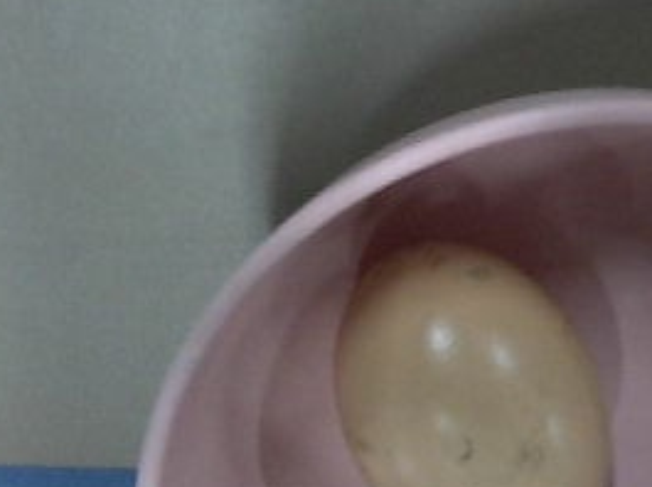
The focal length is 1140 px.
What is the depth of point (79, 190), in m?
0.203
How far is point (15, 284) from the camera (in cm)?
20.9
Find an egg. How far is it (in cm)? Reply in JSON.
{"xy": [471, 409], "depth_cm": 17.8}
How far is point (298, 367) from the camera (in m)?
0.198
